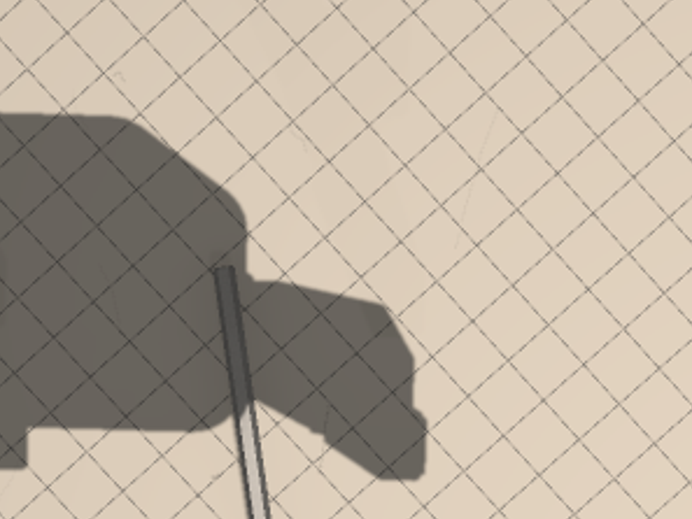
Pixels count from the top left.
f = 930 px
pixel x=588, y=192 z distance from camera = 218 mm
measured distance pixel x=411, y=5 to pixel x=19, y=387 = 126 mm
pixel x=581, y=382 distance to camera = 220 mm
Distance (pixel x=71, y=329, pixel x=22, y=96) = 55 mm
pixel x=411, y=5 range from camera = 214 mm
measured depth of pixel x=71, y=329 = 212 mm
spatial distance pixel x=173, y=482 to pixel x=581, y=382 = 98 mm
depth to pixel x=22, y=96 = 209 mm
